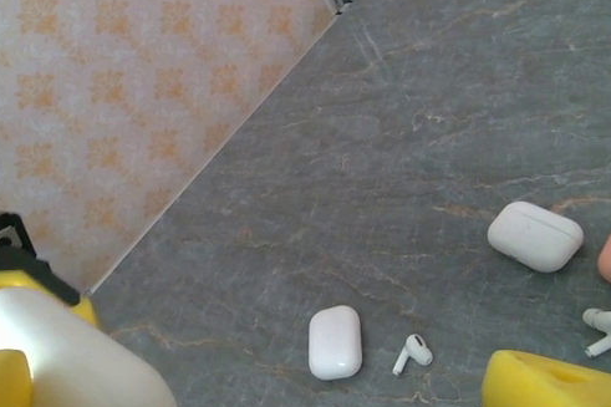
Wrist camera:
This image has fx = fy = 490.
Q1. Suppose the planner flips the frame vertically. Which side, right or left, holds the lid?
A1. left

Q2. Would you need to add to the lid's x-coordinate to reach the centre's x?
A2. yes

